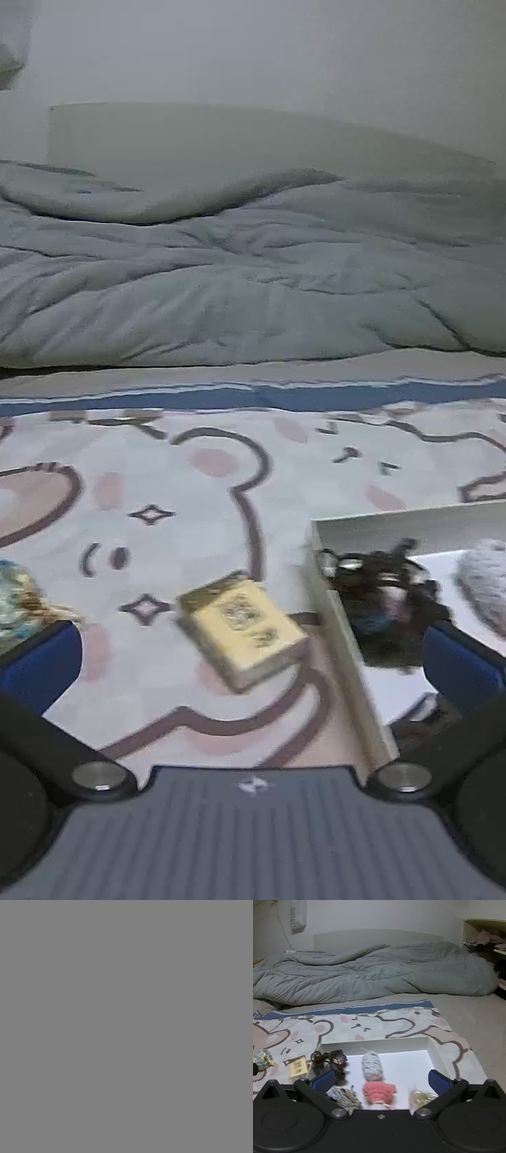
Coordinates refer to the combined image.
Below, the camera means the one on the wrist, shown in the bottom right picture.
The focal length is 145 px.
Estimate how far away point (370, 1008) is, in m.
0.639
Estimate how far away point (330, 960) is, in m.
0.899
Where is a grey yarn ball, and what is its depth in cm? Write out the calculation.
Location: (372, 1065)
Edge pixels: (361, 1068), (382, 1065)
Size in the image = sqrt((382 - 361)^2 + (1068 - 1065)^2) = 21 px
Actual size: about 4.7 cm
Depth = focal length * actual size / size in the image = 145 * 4.7 / 21 = 32.5 cm
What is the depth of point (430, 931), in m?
1.020
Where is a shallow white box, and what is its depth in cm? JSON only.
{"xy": [435, 1050], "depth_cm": 36.0}
